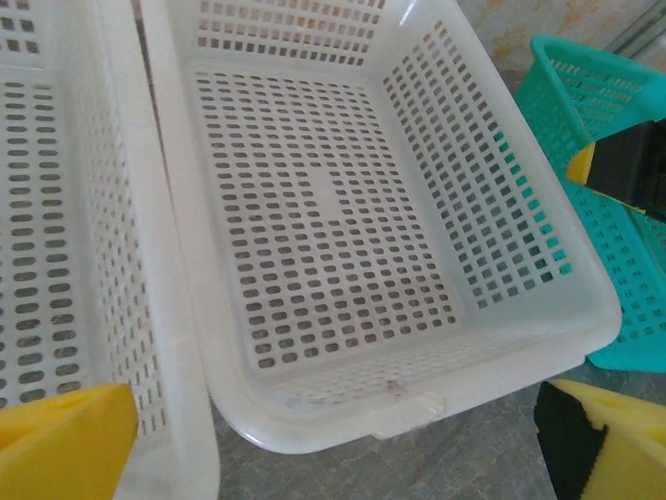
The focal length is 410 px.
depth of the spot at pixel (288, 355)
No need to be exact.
Maybe 11 in.
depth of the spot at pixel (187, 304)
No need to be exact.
Maybe 6 in.
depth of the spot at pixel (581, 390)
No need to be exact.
Maybe 3 in.
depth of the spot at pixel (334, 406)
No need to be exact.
Maybe 7 in.
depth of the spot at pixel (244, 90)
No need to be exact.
Maybe 14 in.
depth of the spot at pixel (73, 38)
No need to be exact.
Maybe 10 in.
